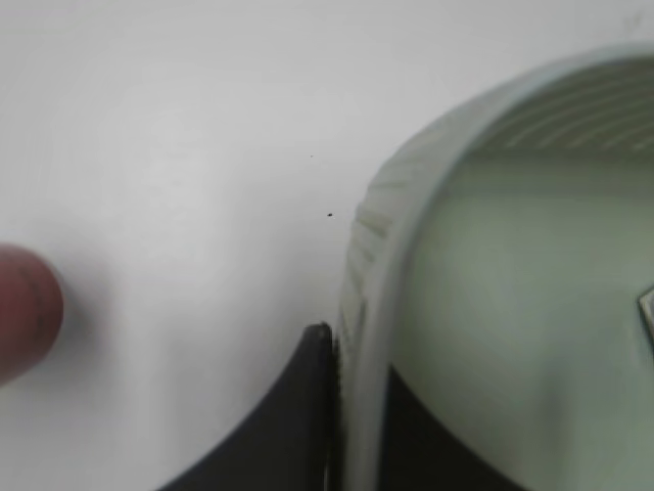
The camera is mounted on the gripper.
The depth of the wall at pixel (184, 123) is 7.9in.
The depth of pixel (198, 384) is 7.9in.
The depth of pixel (510, 214) is 6.9in.
The depth of pixel (420, 69) is 8.3in.
The depth of pixel (182, 160) is 7.9in.
